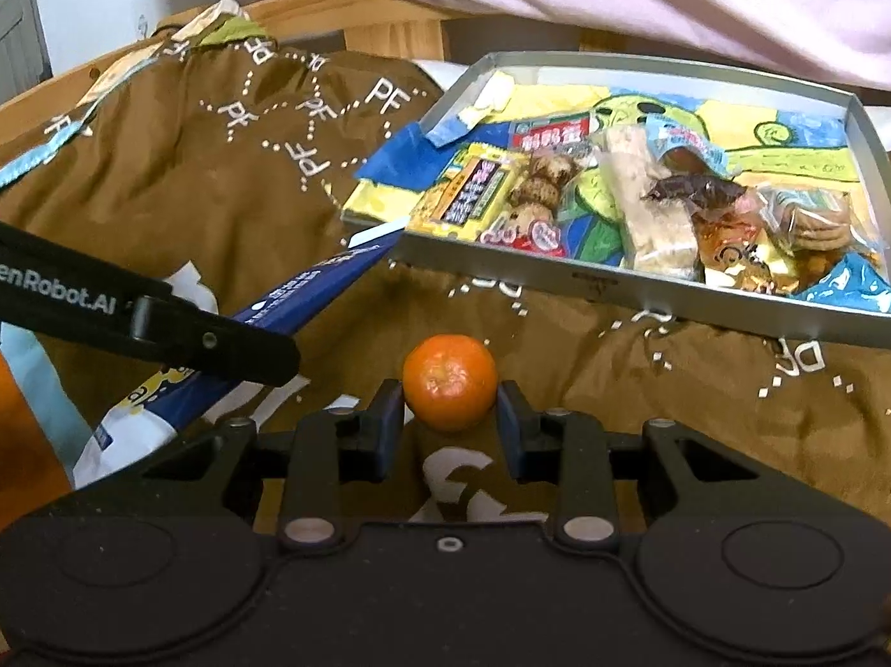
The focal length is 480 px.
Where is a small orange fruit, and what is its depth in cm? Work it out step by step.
Location: (449, 374)
Endpoints: (450, 334), (450, 431)
Apparent span = 431 - 334 = 97 px
Actual span ≈ 3.0 cm
Distance = focal length * actual span / apparent span = 480 * 3.0 / 97 = 14.8 cm
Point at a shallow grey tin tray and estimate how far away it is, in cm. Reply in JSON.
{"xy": [775, 317], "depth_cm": 19.0}
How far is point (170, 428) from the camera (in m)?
0.128
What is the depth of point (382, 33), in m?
0.477
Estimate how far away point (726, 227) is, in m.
0.238
